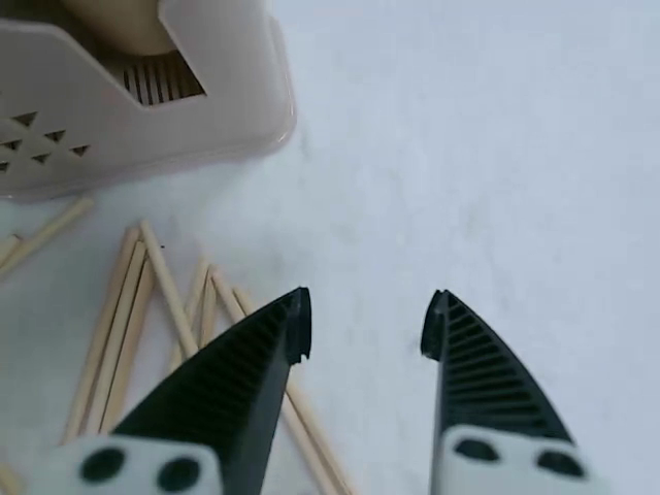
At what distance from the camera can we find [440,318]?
0.121m

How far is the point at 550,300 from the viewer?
0.661 feet

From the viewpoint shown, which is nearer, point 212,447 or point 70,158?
point 212,447

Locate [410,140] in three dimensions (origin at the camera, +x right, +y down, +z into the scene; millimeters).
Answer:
(32, -49, 213)

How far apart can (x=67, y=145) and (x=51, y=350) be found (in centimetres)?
9.0

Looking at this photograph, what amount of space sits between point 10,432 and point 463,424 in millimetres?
202

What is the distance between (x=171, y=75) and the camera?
0.485 ft

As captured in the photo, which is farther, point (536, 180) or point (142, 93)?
point (536, 180)

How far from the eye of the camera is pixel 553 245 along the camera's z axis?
205 mm

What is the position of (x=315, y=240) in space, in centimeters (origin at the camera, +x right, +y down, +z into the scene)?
(-1.1, -0.3, 20.6)

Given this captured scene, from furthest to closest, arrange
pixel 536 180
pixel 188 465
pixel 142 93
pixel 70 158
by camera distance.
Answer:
pixel 536 180, pixel 70 158, pixel 142 93, pixel 188 465

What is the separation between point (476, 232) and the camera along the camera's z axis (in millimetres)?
206

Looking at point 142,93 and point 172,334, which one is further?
point 172,334

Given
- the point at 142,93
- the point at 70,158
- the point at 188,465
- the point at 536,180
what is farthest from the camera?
the point at 536,180

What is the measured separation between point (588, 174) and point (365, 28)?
12.3 centimetres

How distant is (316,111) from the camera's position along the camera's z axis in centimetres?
21.5

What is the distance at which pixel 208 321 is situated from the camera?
201 mm

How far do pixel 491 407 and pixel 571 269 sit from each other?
0.452ft

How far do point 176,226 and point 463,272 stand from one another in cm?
12.9

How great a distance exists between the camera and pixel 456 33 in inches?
8.66

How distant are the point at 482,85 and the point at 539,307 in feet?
0.342

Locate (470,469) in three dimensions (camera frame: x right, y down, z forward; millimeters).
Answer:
(20, 35, 73)

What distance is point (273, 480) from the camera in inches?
7.56
